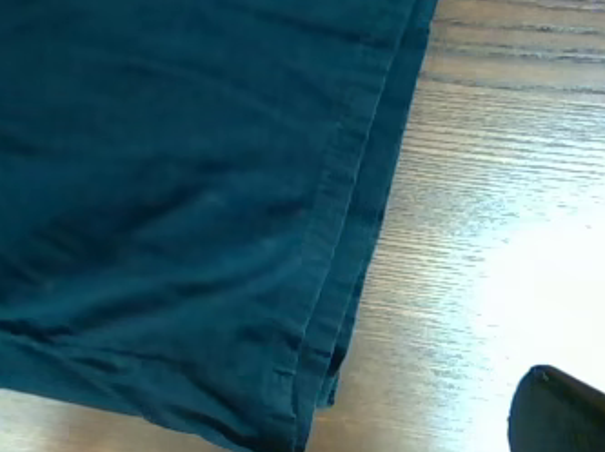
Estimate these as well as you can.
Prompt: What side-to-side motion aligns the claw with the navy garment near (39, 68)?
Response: The arm's lateral step to align the jaws with the navy garment near (39, 68) is 7.9 cm left.

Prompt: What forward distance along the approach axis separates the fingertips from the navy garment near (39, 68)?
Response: The navy garment near (39, 68) lies ahead of the gripper tips, along the gripper axis, by 15.6 cm.

